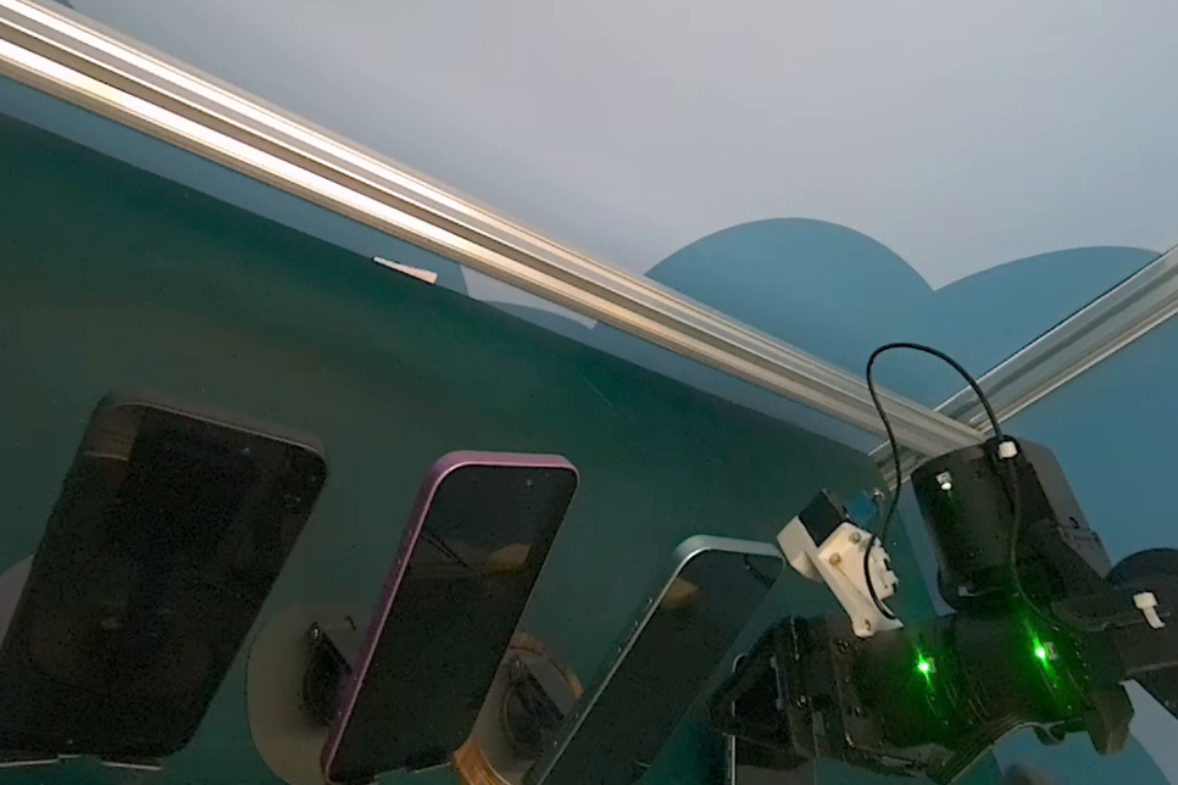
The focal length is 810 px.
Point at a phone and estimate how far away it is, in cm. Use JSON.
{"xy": [492, 501], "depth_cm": 30.6}
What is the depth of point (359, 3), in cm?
45.0
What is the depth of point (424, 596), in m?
0.306
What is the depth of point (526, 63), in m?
0.493
